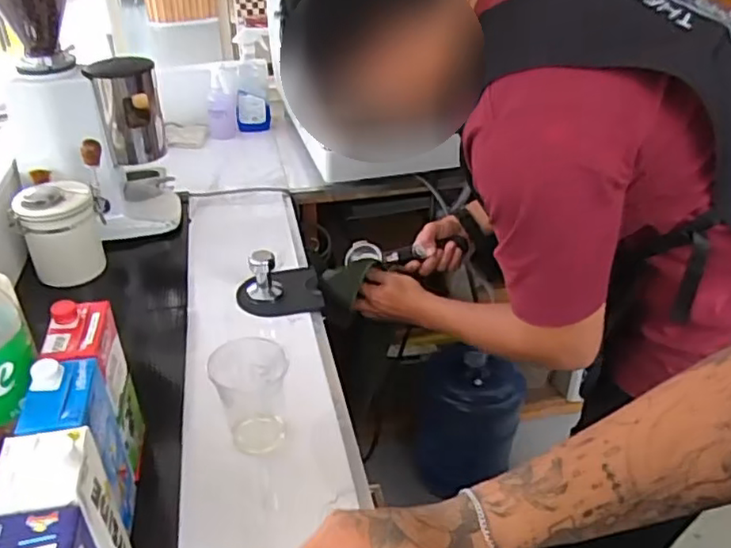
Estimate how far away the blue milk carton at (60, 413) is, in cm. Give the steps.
Opposite edges: (22, 402), (136, 500)
Actual size ≈ 15.0 cm
Apparent size = sqrt((136 - 22)^2 + (500 - 402)^2) = 150 px
Focal length ≈ 640 px
Distance = focal length * actual size / apparent size = 640 * 15.0 / 150 = 64.0 cm
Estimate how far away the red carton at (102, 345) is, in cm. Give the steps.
Opposite edges: (83, 302), (136, 482)
Actual size ≈ 21.0 cm
Apparent size = sqrt((136 - 83)^2 + (482 - 302)^2) = 188 px
Distance = focal length * actual size / apparent size = 640 * 21.0 / 188 = 71.5 cm
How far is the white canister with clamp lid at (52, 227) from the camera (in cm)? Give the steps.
Opposite edges: (46, 183), (74, 287)
Actual size ≈ 18.6 cm
Apparent size = sqrt((74 - 46)^2 + (287 - 183)^2) = 108 px
Distance = focal length * actual size / apparent size = 640 * 18.6 / 108 = 110.2 cm
